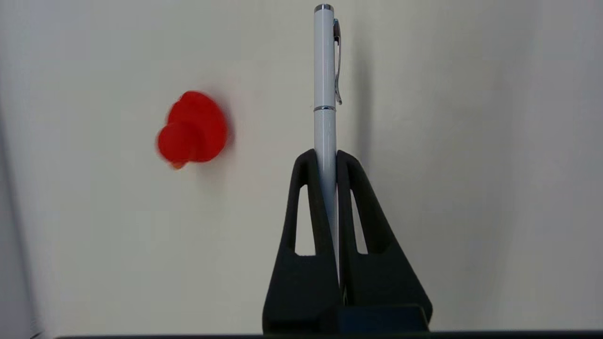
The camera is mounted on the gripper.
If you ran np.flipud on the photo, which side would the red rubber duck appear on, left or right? left
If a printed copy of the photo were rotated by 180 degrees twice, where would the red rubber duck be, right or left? left
